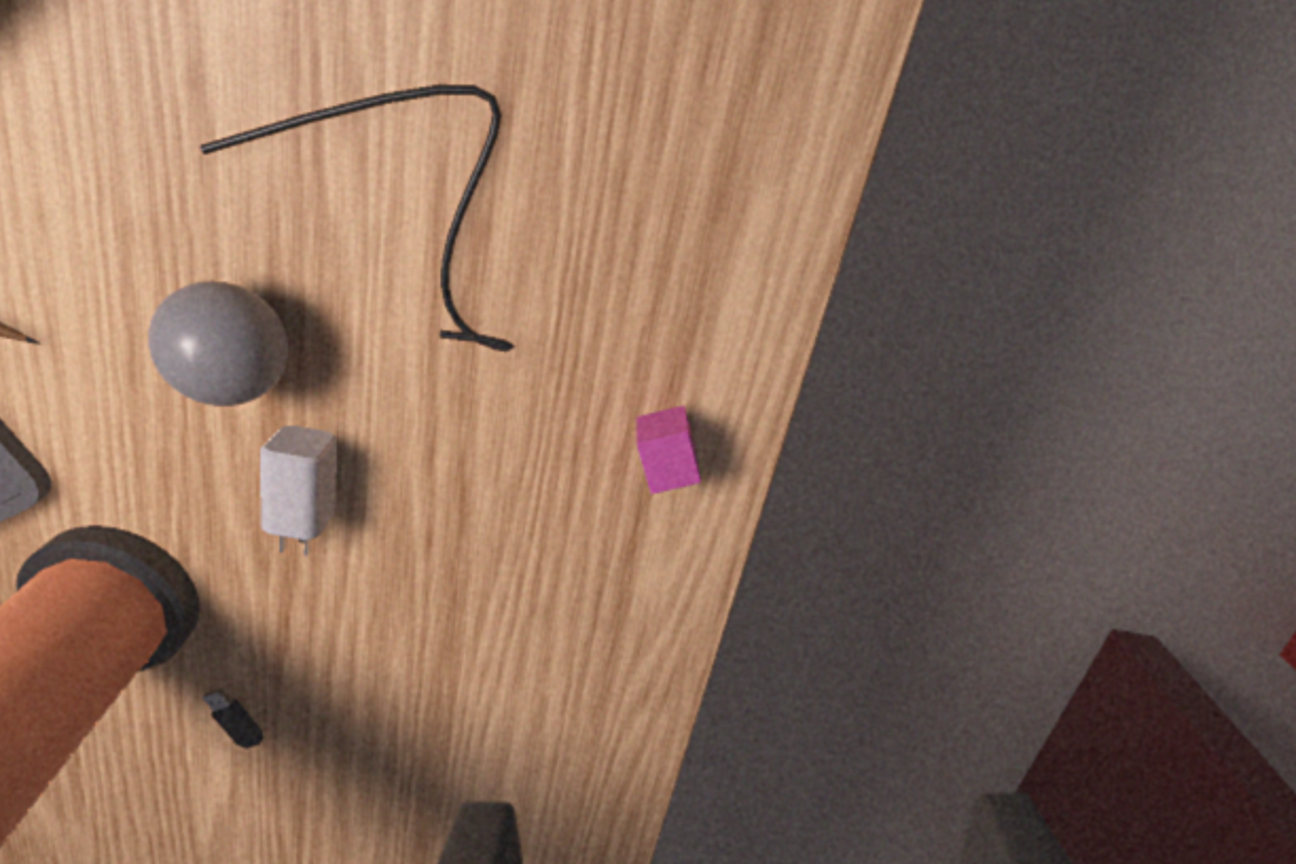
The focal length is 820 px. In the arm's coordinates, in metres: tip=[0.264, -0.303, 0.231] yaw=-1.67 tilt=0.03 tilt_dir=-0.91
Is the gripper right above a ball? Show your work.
Ball: at (217, 344)
Spot straight below the gripper: (669, 285)
Offset right in the image ≈ -0.196 m
Offset up in the image ≈ -0.006 m
Image right, in the arm's axes = (cos(yaw), sin(yaw)) = (cos(-1.67), sin(-1.67)) = (-0.099, -0.995)
Image up, in the arm's axes = (-sin(yaw), cos(yaw)) = (0.995, -0.099)
Move = offset right · image right + offset up · image up = -0.196 · (-0.099, -0.995) + (-0.006) · (0.995, -0.099) = (0.013, 0.196) m
Target = tip + move = (0.264, -0.303) + (0.013, 0.196) = (0.277, -0.107) m
Length of the move = √(0.013² + 0.196²) = 0.196 m
Lined up (within 0.02 m)? 0.196 ≥ 0.02, so no
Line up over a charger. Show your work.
Charger: at (297, 483)
Spot straight below the gripper: (669, 285)
Offset right in the image ≈ -0.186 m
Offset up in the image ≈ -0.083 m
Image right, in the arm's axes = (cos(yaw), sin(yaw)) = (cos(-1.67), sin(-1.67)) = (-0.099, -0.995)
Image up, in the arm's axes = (-sin(yaw), cos(yaw)) = (0.995, -0.099)
Move = offset right · image right + offset up · image up = -0.186 · (-0.099, -0.995) + (-0.083) · (0.995, -0.099) = (-0.064, 0.193) m
Target = tip + move = (0.264, -0.303) + (-0.064, 0.193) = (0.200, -0.110) m
Length of the move = √((-0.064)² + 0.193²) = 0.203 m
Lined up already (within 0.02 m)? 0.203 ≥ 0.02, so no
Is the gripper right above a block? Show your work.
Block: at (668, 450)
Spot straight below the gripper: (669, 285)
Offset right in the image ≈ -0.003 m
Offset up in the image ≈ -0.072 m
Image right, in the arm's axes = (cos(yaw), sin(yaw)) = (cos(-1.67), sin(-1.67)) = (-0.099, -0.995)
Image up, in the arm's axes = (-sin(yaw), cos(yaw)) = (0.995, -0.099)
Move = offset right · image right + offset up · image up = -0.003 · (-0.099, -0.995) + (-0.072) · (0.995, -0.099) = (-0.071, 0.010) m
Target = tip + move = (0.264, -0.303) + (-0.071, 0.010) = (0.193, -0.293) m
Length of the move = √((-0.071)² + 0.010²) = 0.072 m
Lined up (within 0.02 m)? 0.072 ≥ 0.02, so no
